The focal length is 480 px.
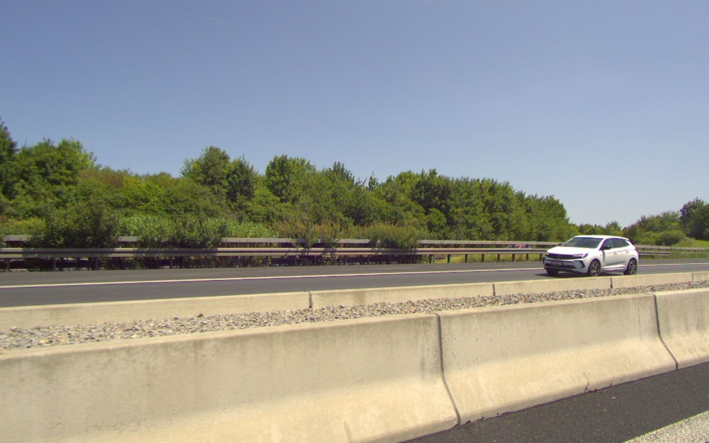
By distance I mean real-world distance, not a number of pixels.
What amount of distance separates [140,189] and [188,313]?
39.9 meters

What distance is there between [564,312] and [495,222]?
76222mm

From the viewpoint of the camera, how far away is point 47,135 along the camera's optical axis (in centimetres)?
3860

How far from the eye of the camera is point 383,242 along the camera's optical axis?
2345cm

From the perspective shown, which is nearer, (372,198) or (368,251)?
(368,251)

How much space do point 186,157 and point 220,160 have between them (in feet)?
40.9

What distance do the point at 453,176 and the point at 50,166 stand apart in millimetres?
56592

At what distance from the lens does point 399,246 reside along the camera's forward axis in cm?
2385

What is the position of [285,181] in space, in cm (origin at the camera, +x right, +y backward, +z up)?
(-795, -5431, 445)

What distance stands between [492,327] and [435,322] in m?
0.67

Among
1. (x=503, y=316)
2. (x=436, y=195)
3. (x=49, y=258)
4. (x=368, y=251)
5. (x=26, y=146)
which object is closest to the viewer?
(x=503, y=316)

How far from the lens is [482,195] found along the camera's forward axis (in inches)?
3148

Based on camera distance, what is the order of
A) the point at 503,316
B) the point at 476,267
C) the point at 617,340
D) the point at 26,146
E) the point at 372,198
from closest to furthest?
the point at 503,316, the point at 617,340, the point at 476,267, the point at 26,146, the point at 372,198

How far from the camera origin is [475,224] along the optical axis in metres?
75.3

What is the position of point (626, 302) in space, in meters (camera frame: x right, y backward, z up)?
(3.05, -5.64, -0.89)

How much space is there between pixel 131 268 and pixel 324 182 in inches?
1653

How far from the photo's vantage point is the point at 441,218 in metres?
68.5

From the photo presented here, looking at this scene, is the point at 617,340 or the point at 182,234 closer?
the point at 617,340

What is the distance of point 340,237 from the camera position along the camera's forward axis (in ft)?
72.6

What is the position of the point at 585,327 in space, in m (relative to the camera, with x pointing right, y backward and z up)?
(2.39, -5.17, -1.07)

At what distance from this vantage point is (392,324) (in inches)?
144

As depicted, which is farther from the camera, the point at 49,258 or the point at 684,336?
the point at 49,258

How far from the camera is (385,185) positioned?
66230 mm
